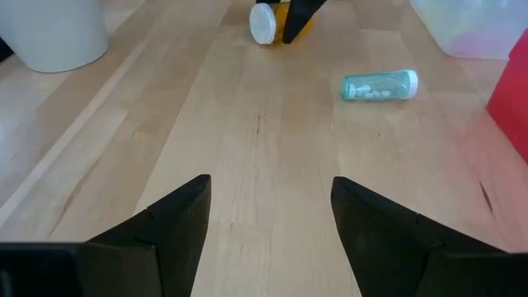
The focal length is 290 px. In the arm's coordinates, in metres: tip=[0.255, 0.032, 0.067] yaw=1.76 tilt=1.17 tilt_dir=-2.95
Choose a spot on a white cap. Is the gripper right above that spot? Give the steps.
White cap: pixel (263, 18)
Where the gripper would land: (266, 275)
Error right in the picture ≈ 0.007 m
Error up in the picture ≈ 0.267 m
Picture right, in the arm's axes = (cos(yaw), sin(yaw)) = (cos(1.76), sin(1.76)) = (-0.188, 0.982)
Picture up, in the arm's axes = (-sin(yaw), cos(yaw)) = (-0.982, -0.188)
Move = error right × picture right + error up × picture up = 0.007 × (-0.188, 0.982) + 0.267 × (-0.982, -0.188) = (-0.264, -0.043) m
Goal = tip + move = (0.255, 0.032) + (-0.264, -0.043) = (-0.009, -0.011) m
Distance to move = √((-0.264)² + (-0.043)²) = 0.267 m
Lined up (within 0.02 m)? 0.267 ≥ 0.02, so no
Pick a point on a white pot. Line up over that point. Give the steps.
White pot: pixel (41, 11)
Where the gripper would land: (266, 275)
Error right in the picture ≈ -0.207 m
Error up in the picture ≈ 0.215 m
Picture right, in the arm's axes = (cos(yaw), sin(yaw)) = (cos(1.76), sin(1.76)) = (-0.188, 0.982)
Picture up, in the arm's axes = (-sin(yaw), cos(yaw)) = (-0.982, -0.188)
Move = error right × picture right + error up × picture up = -0.207 × (-0.188, 0.982) + 0.215 × (-0.982, -0.188) = (-0.172, -0.244) m
Goal = tip + move = (0.255, 0.032) + (-0.172, -0.244) = (0.083, -0.212) m
Distance to move = √((-0.172)² + (-0.244)²) = 0.299 m
Lined up to begin with (within 0.02 m)? 0.299 ≥ 0.02, so no
